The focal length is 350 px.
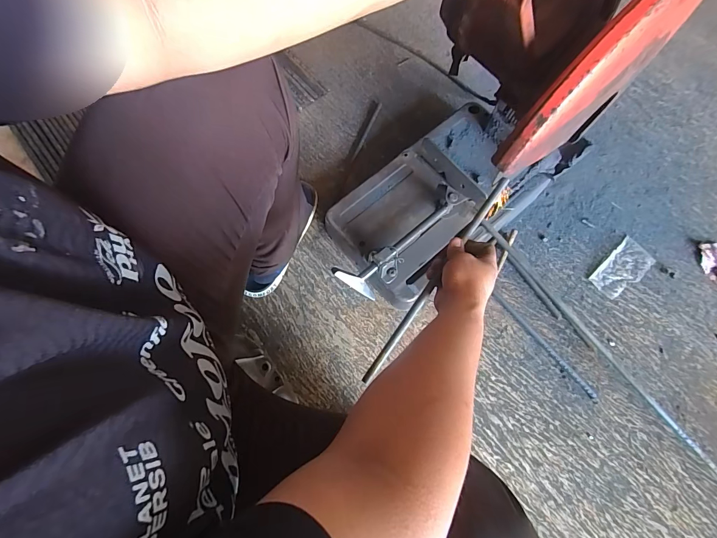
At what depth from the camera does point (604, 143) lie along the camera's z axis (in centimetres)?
82.7

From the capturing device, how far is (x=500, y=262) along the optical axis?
0.732 meters

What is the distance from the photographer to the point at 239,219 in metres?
0.372

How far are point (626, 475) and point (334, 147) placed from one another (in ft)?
2.884

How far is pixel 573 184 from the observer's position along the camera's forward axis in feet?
2.597

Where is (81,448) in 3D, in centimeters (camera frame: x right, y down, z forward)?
(-9.8, 6.3, 12.3)

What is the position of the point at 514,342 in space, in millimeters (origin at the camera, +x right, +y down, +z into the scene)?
(314, 148, 701)

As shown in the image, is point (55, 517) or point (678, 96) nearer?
point (55, 517)

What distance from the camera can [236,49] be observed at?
279 mm

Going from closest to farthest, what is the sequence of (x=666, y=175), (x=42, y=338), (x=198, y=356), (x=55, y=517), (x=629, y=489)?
(x=55, y=517) < (x=42, y=338) < (x=198, y=356) < (x=629, y=489) < (x=666, y=175)

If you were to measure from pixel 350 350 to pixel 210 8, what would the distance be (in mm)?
576

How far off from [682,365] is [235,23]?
36.25 inches

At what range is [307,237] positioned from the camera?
76.7 centimetres

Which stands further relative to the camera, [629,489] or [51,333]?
[629,489]

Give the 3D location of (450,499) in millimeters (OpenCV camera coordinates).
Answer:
(57, 142, 213)

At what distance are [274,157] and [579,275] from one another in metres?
0.684

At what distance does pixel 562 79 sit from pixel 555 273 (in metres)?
0.520

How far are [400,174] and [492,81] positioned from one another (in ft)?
1.382

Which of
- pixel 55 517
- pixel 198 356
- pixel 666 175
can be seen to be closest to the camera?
pixel 55 517

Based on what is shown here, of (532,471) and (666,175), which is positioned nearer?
(532,471)

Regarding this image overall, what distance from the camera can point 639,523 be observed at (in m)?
0.611

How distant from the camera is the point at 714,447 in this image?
0.639 meters

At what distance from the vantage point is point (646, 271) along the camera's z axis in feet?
2.412
